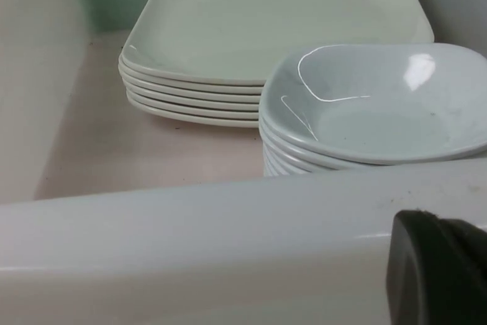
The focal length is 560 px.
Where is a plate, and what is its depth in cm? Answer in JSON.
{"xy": [229, 16], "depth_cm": 51.8}
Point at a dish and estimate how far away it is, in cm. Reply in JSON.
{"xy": [425, 109], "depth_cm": 32.1}
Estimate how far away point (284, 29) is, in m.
0.491
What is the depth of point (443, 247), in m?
0.099
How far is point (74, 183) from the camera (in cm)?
39.3
